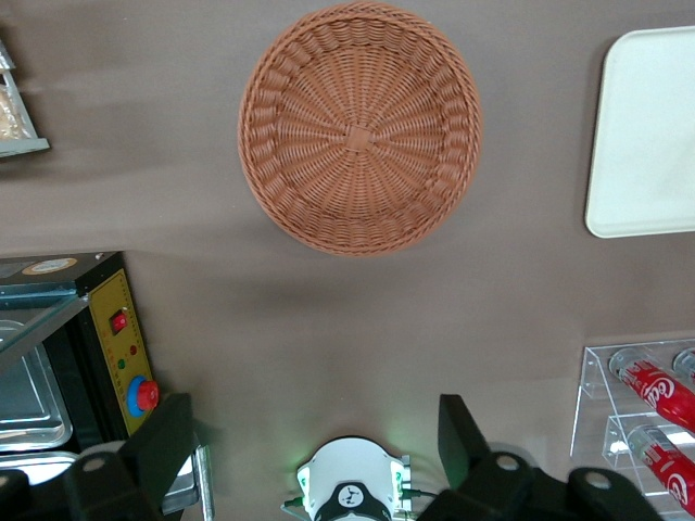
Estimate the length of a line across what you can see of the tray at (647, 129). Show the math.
Real span ≈ 27.1 cm
Edge pixels: (639, 30), (639, 236)
Apparent span = 236 − 30 = 206 px
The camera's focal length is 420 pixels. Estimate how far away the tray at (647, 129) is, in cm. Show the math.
Distance from the camera = focal length × real span / apparent span = 420 × 27.1 / 206 = 55.3 cm
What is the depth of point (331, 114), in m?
0.538
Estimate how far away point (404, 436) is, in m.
0.731
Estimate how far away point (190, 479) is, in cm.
68.8
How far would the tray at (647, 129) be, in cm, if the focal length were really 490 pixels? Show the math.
Distance from the camera = focal length × real span / apparent span = 490 × 27.1 / 206 = 64.5 cm
